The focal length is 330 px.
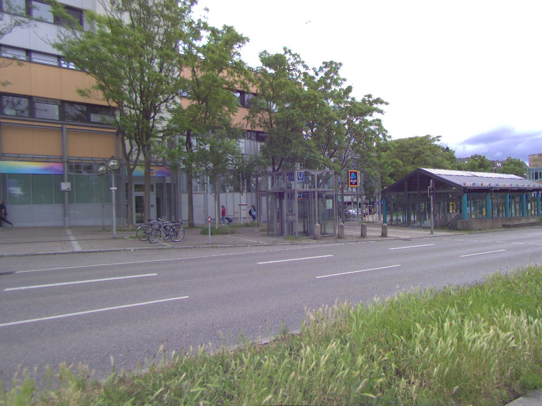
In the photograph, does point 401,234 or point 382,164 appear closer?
point 401,234

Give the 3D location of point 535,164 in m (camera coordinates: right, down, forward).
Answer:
(52.52, -7.39, 62.75)

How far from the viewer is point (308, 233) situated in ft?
57.8

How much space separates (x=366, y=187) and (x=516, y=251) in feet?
78.4

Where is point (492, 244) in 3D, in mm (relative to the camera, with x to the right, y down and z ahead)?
(9047, 1615, 13028)

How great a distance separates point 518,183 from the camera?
28106 millimetres

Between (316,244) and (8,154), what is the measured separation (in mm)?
21111

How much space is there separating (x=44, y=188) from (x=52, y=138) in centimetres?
333

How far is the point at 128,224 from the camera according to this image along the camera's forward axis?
71.9 ft

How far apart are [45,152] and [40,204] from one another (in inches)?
134

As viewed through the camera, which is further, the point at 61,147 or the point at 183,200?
the point at 183,200

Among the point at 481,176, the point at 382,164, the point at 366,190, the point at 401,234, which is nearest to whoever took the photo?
the point at 401,234

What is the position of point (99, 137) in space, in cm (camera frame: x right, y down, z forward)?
(-1256, -461, 2557)

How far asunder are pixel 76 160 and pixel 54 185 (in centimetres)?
311

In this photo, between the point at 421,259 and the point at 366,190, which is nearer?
the point at 421,259

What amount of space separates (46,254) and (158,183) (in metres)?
18.0

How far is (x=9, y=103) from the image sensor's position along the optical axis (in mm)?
27350

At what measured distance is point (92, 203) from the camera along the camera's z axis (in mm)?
25384

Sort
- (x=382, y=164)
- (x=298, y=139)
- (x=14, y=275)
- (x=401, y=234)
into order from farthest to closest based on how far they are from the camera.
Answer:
(x=382, y=164) > (x=298, y=139) > (x=401, y=234) > (x=14, y=275)

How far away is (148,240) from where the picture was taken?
611 inches

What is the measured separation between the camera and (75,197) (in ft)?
81.5

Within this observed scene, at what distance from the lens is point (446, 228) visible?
2208 cm

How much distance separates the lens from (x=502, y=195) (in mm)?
26533
